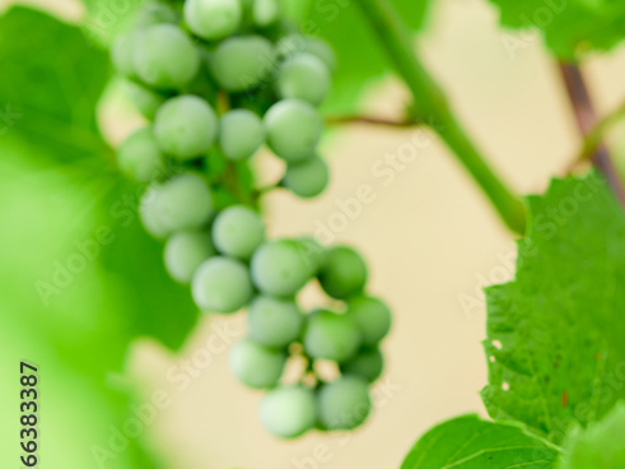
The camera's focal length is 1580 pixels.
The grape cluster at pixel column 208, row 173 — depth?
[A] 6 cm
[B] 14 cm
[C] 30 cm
C
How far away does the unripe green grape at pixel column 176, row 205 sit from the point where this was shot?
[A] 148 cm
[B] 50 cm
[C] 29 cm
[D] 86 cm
C
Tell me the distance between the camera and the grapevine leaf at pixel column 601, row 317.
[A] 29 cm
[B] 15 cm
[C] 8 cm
A
